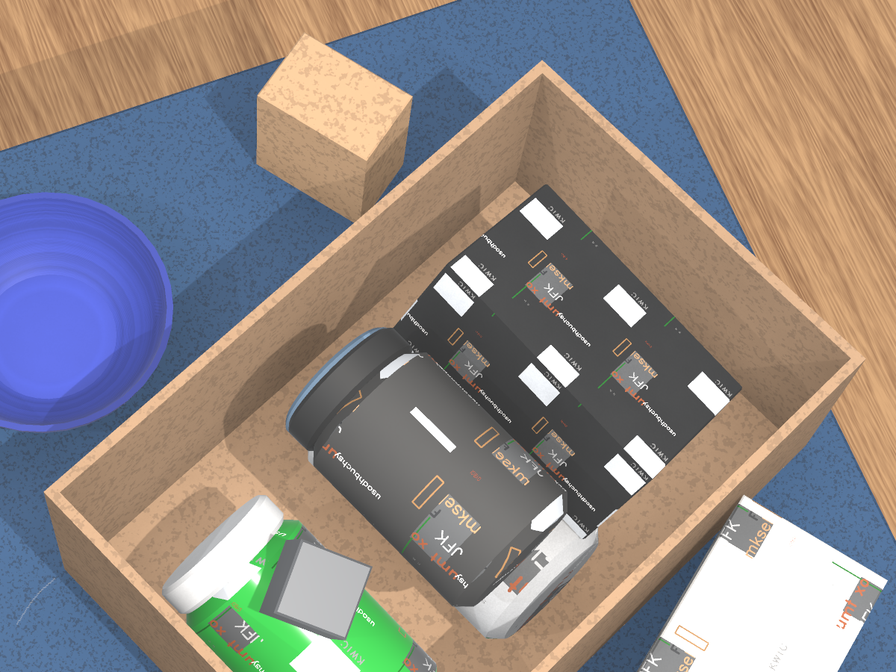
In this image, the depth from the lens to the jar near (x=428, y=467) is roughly 97.3 centimetres.
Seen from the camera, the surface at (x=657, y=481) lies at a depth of 112.7 centimetres.
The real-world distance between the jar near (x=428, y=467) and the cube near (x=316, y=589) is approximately 6.9 centimetres.
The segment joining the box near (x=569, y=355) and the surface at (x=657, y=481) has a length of 14.4 centimetres.
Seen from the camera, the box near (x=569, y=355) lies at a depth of 100.6 centimetres.
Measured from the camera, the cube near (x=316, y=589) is 97.3 centimetres away.
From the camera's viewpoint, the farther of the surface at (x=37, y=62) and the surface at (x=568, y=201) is the surface at (x=37, y=62).
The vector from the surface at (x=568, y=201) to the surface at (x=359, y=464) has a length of 22.5 centimetres.
